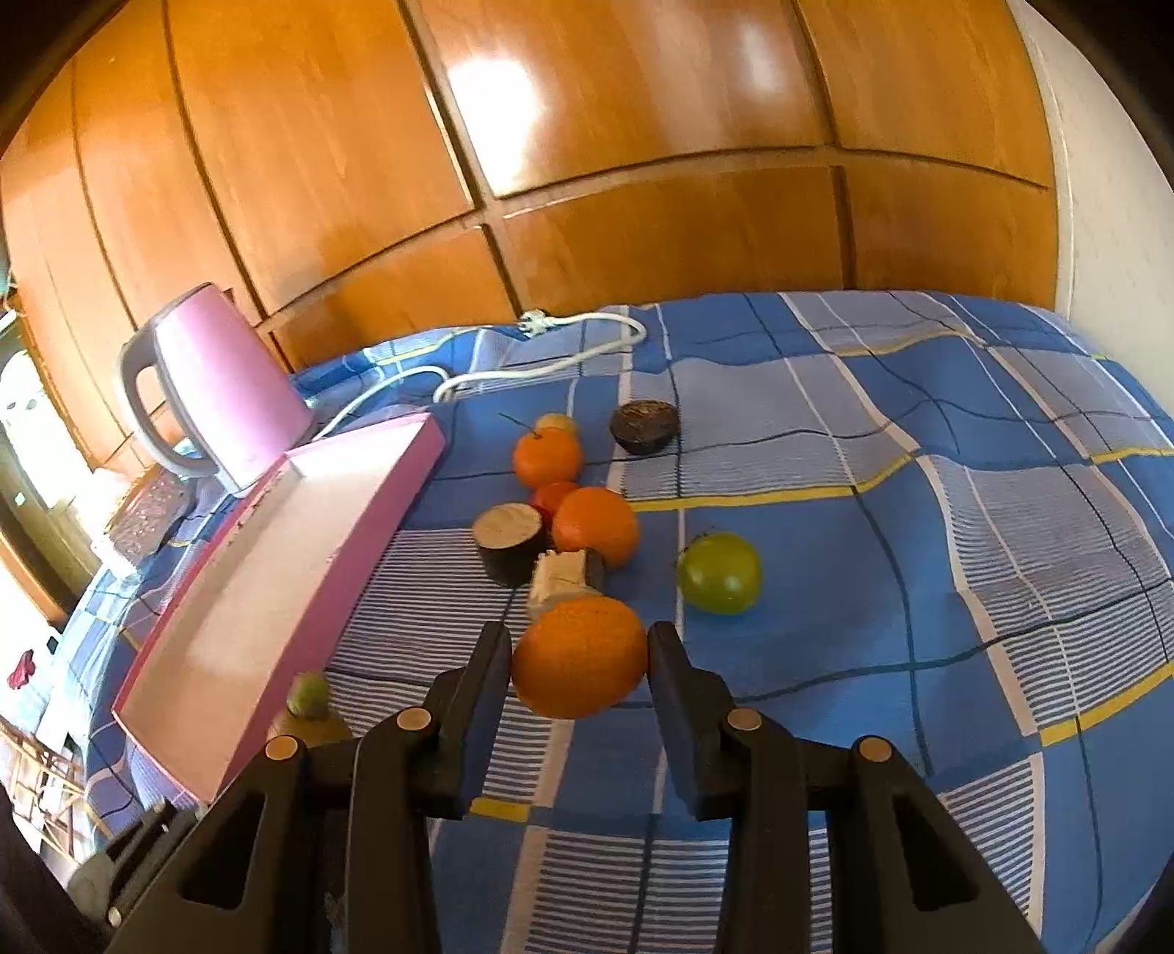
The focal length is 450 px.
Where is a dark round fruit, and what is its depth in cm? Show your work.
Location: (642, 428)
Edge pixels: (609, 427), (679, 427)
Apparent size = 679 − 609 = 70 px
Actual size ≈ 4.3 cm
Distance from the camera = focal length × actual size ÷ apparent size = 450 × 4.3 ÷ 70 = 27.6 cm
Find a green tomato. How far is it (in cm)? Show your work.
Location: (719, 571)
Edge pixels: (676, 573), (761, 573)
Apparent size = 761 − 676 = 85 px
Actual size ≈ 3.3 cm
Distance from the camera = focal length × actual size ÷ apparent size = 450 × 3.3 ÷ 85 = 17.5 cm
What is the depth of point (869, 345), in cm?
29.6
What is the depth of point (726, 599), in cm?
16.2
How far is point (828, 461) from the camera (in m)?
0.220
